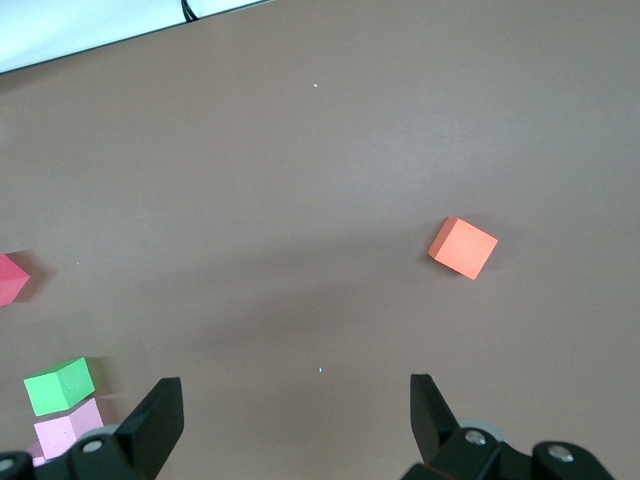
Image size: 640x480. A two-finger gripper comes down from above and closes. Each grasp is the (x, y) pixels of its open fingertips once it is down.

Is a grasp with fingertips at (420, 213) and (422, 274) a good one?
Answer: No

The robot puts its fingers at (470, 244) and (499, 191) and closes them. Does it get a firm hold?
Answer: No

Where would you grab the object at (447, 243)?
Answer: [[442, 271], [479, 222]]

